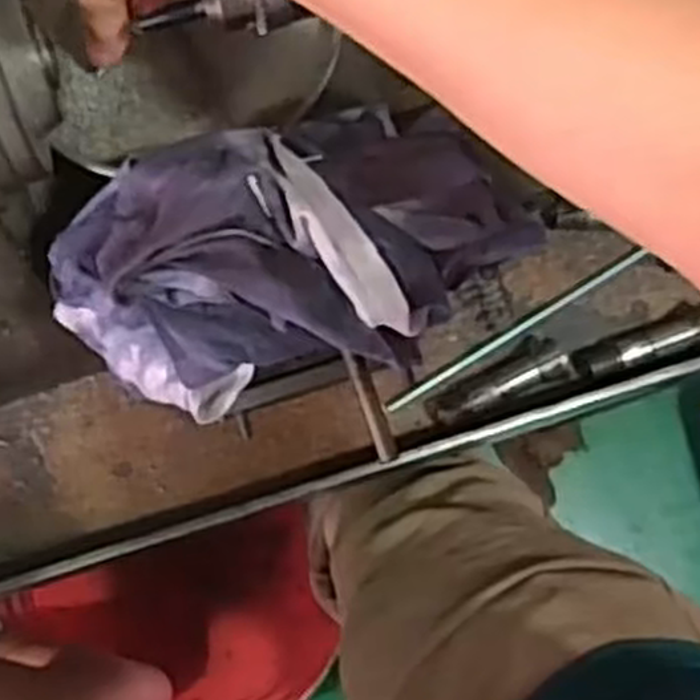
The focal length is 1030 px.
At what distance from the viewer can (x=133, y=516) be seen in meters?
0.584

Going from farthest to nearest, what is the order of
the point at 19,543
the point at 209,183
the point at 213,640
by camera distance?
the point at 213,640 > the point at 19,543 > the point at 209,183

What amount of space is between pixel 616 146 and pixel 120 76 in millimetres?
257

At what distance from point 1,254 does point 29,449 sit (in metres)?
0.210

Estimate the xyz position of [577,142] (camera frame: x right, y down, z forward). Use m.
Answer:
(0.057, -0.052, 0.267)

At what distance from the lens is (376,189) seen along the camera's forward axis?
38.3 cm

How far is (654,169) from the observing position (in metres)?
0.252

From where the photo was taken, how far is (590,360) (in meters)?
0.599

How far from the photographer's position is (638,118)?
0.248 m

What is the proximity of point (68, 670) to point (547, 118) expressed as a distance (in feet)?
2.124

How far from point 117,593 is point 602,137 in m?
0.734

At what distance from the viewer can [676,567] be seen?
1262mm

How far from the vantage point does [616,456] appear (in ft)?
4.140

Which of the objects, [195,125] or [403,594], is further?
[403,594]

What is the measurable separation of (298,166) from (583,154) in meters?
0.134

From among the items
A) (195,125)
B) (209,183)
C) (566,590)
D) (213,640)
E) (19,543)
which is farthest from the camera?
(213,640)

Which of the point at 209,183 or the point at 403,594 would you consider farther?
the point at 403,594

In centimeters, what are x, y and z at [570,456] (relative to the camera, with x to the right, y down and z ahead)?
(26.4, 12.8, 127.9)

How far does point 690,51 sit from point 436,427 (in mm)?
377

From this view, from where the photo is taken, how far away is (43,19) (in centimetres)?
44.3

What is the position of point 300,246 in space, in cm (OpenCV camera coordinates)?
(-1.7, -3.6, 35.9)

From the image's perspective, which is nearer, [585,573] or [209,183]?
[209,183]

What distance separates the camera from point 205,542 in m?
0.910
